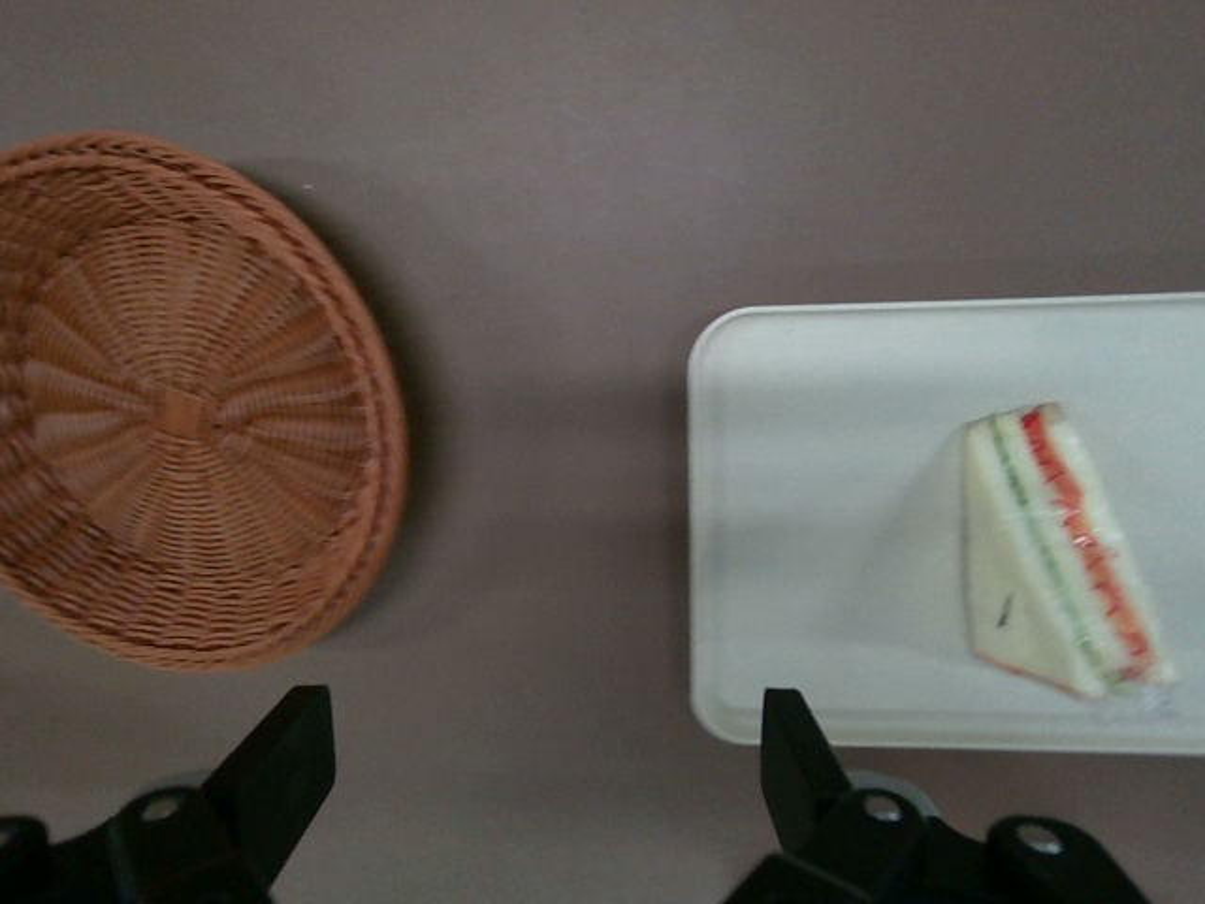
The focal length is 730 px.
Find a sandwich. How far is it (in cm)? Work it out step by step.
Location: (1055, 562)
Endpoints: (989, 416), (1087, 697)
Apparent size = sqrt((1087 - 989)^2 + (697 - 416)^2) = 298 px
Actual size ≈ 14.5 cm
Distance from the camera = focal length * actual size / apparent size = 730 * 14.5 / 298 = 35.5 cm
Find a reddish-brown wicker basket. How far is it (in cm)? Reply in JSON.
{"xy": [179, 403], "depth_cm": 42.5}
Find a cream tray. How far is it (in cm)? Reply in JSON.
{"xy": [810, 567], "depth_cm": 42.7}
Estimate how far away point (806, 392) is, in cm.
40.0
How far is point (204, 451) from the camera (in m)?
0.432
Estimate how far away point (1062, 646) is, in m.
0.330
